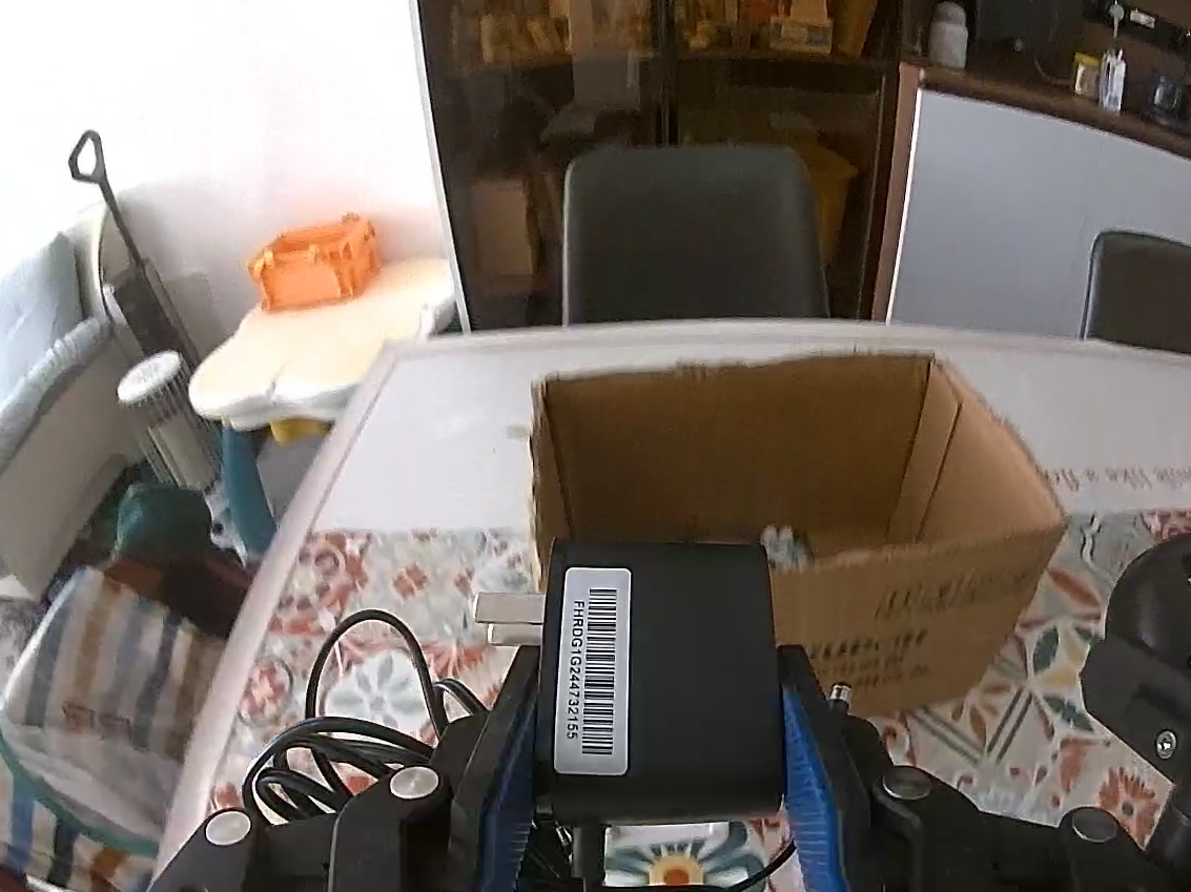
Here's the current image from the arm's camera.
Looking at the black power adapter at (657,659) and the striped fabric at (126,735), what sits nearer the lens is the black power adapter.
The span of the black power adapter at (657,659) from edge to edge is 40 millimetres.
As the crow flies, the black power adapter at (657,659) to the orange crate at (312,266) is 1526 millimetres.
